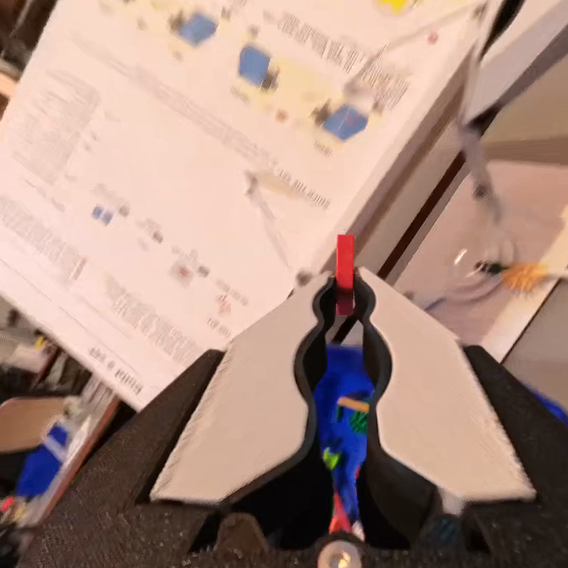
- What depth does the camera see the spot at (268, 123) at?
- In this image, the depth of the spot at (268, 123) is roughly 287 mm.
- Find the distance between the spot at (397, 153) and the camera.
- As far as I can tell, the spot at (397, 153) is 233 mm from the camera.
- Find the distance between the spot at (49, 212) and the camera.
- The spot at (49, 212) lies at roughly 346 mm from the camera.
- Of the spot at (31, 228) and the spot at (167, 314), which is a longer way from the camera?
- Of the spot at (31, 228) and the spot at (167, 314), the more distant from the viewpoint is the spot at (31, 228).
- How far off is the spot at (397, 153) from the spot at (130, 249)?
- The estimated distance from the spot at (397, 153) to the spot at (130, 249) is 207 mm.
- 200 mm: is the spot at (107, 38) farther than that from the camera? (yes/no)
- Yes.
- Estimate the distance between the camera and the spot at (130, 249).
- The depth of the spot at (130, 249) is 319 mm.
